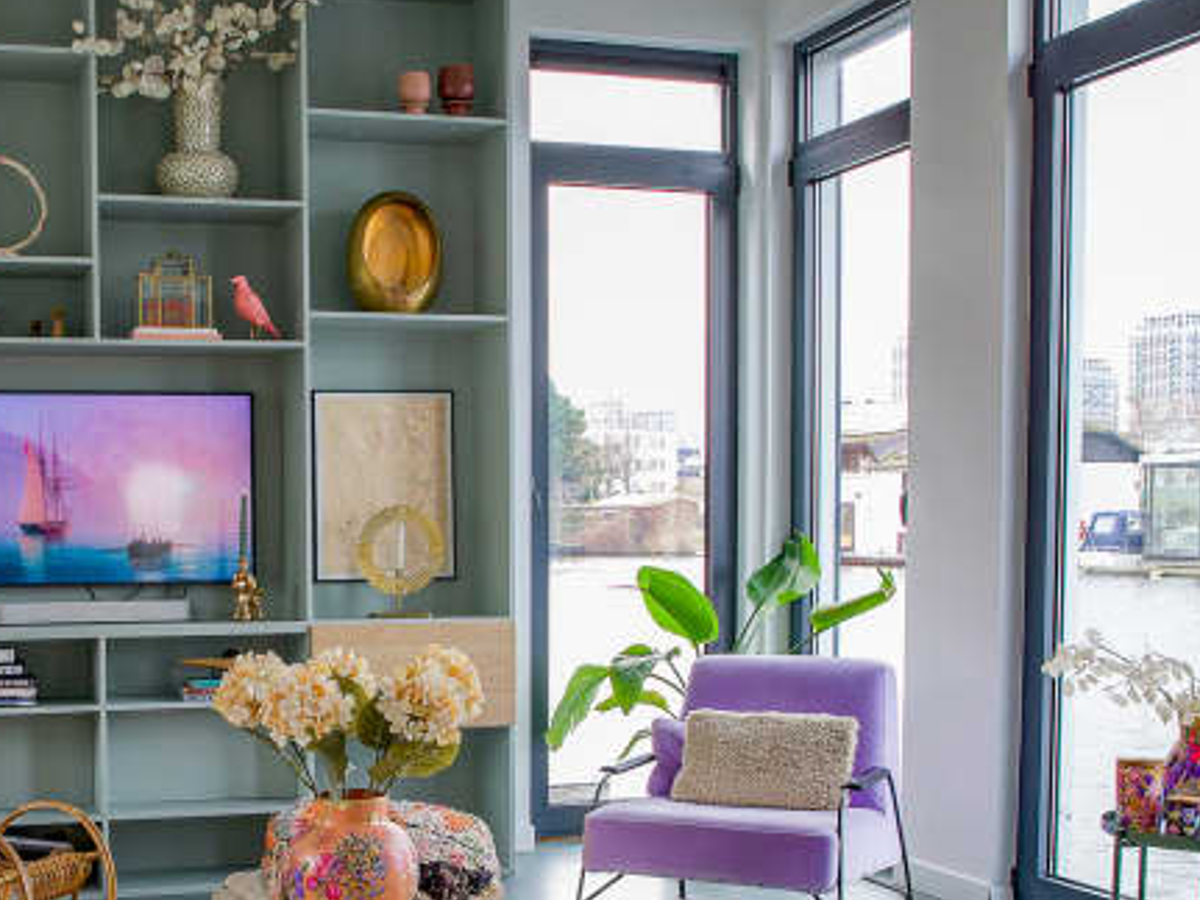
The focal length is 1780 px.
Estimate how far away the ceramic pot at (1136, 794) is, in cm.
393.9
